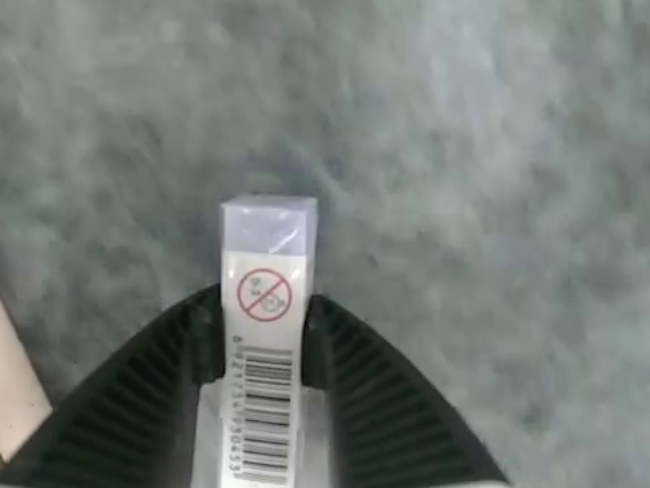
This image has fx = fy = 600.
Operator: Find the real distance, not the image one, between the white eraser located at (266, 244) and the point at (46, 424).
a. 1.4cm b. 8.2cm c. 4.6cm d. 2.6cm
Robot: c
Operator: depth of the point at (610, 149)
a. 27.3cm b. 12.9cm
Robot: b
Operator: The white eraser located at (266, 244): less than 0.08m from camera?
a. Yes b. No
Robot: b
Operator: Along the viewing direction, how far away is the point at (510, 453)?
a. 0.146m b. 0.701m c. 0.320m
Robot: a
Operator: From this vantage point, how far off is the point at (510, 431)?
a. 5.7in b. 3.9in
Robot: a
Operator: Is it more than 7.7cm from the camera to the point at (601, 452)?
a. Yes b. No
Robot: a
